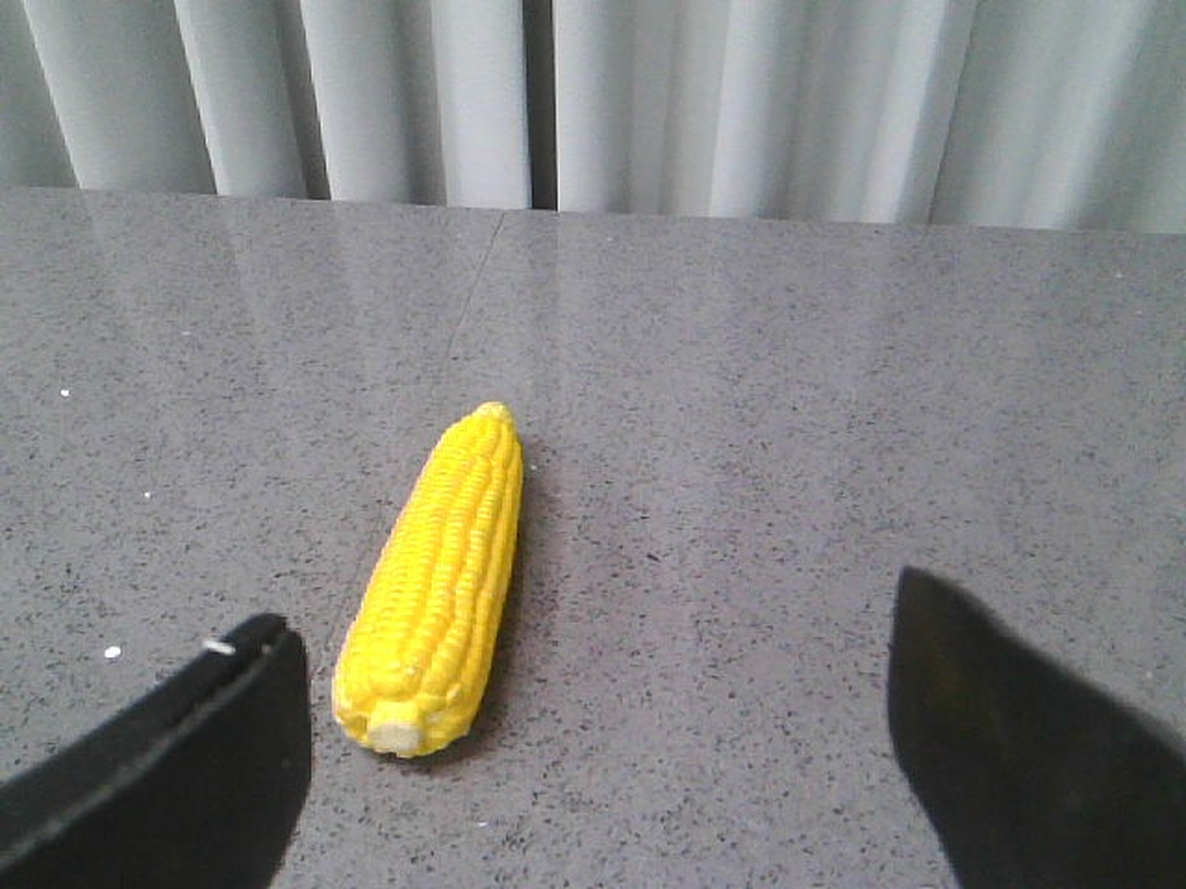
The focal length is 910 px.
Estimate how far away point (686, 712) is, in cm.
32.7
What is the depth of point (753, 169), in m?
0.664
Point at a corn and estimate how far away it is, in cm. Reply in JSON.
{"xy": [417, 652], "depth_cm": 29.0}
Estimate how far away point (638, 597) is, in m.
0.372
